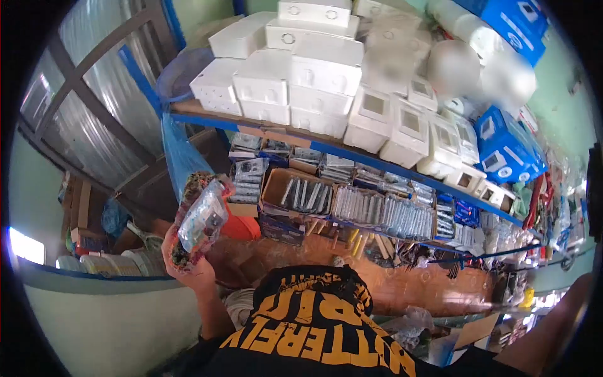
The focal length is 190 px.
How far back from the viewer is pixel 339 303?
343 mm

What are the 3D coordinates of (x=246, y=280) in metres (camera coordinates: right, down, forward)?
(-0.455, 0.669, 1.304)

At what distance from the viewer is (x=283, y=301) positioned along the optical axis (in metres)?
0.35

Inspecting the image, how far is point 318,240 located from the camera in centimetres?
149.8

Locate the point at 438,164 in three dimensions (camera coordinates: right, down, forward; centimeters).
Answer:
(23.8, -4.9, 29.1)

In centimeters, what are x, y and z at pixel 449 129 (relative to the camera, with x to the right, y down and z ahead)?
(28.9, -12.6, 30.1)

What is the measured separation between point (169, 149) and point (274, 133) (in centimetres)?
33.5

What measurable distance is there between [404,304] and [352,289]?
131.9 centimetres

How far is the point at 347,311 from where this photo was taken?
308 millimetres

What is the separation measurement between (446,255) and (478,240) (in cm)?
60.1

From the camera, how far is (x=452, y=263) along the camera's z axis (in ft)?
3.99

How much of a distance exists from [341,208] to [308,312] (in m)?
0.52

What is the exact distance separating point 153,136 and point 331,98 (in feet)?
3.63

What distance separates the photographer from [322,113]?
29.6 centimetres

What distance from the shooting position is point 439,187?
0.35 m

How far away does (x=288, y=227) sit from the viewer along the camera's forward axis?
1219 millimetres

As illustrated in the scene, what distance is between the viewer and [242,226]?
1130 mm

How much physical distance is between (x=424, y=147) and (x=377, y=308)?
1531 millimetres
